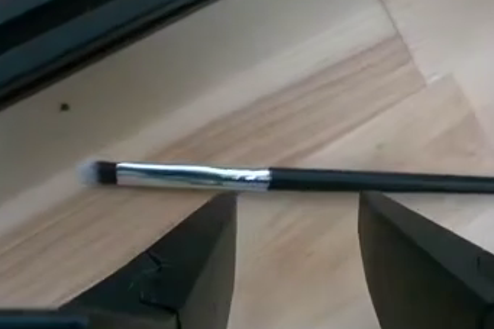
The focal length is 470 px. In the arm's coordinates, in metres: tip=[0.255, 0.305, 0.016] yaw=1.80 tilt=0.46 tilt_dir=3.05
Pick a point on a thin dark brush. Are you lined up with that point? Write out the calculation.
Thin dark brush: at (342, 180)
Going straight down, the gripper lands at: (279, 202)
Error right in the picture ≈ 0.018 m
Error up in the picture ≈ 0.007 m
Picture right, in the arm's axes = (cos(yaw), sin(yaw)) = (cos(1.80), sin(1.80)) = (-0.227, 0.974)
Picture up, in the arm's axes = (-sin(yaw), cos(yaw)) = (-0.974, -0.227)
Move = error right · picture right + error up · picture up = 0.018 · (-0.227, 0.974) + 0.007 · (-0.974, -0.227) = (-0.011, 0.016) m
Goal = tip + move = (0.255, 0.305) + (-0.011, 0.016) = (0.244, 0.321) m
Distance to move = √((-0.011)² + 0.016²) = 0.019 m
Lined up (within 0.02 m)? 0.019 < 0.02, so yes
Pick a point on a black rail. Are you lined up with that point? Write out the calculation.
Black rail: at (81, 7)
Going straight down, the gripper lands at: (279, 202)
Error right in the picture ≈ -0.054 m
Error up in the picture ≈ 0.051 m
Picture right, in the arm's axes = (cos(yaw), sin(yaw)) = (cos(1.80), sin(1.80)) = (-0.227, 0.974)
Picture up, in the arm's axes = (-sin(yaw), cos(yaw)) = (-0.974, -0.227)
Move = error right · picture right + error up · picture up = -0.054 · (-0.227, 0.974) + 0.051 · (-0.974, -0.227) = (-0.037, -0.064) m
Goal = tip + move = (0.255, 0.305) + (-0.037, -0.064) = (0.218, 0.241) m
Distance to move = √((-0.037)² + (-0.064)²) = 0.074 m
Lined up (within 0.02 m)? 0.074 ≥ 0.02, so no
